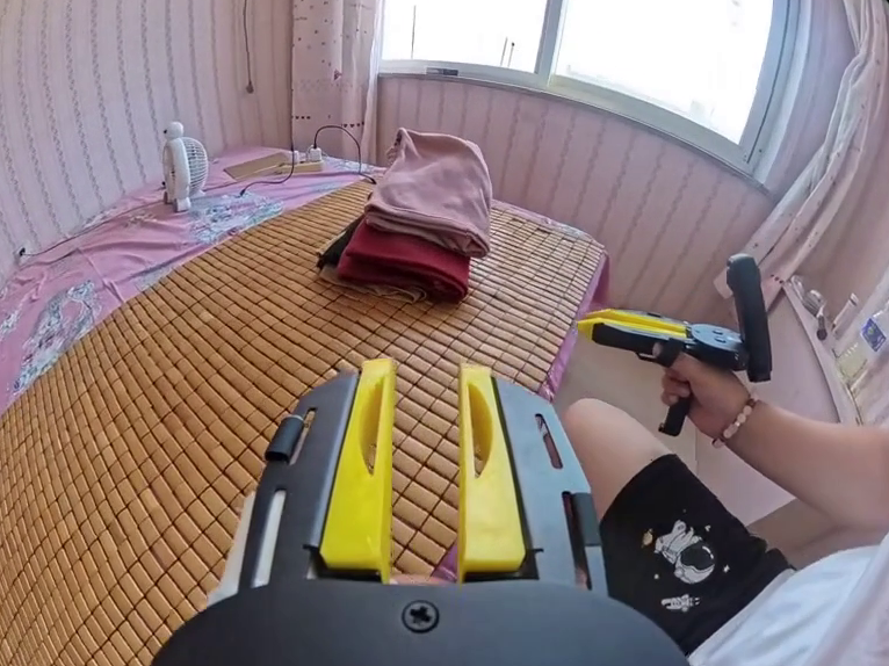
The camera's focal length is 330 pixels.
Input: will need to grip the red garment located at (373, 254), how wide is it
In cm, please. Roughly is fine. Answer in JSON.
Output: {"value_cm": 13}
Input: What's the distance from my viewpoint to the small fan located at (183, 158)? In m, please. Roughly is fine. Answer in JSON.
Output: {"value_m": 1.01}
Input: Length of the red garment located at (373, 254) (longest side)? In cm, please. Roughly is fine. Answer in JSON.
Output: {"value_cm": 31}
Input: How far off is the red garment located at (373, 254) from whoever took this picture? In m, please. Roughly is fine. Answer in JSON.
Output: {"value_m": 0.73}
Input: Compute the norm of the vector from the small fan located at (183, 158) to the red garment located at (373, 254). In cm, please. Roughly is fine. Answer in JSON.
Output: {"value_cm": 117}
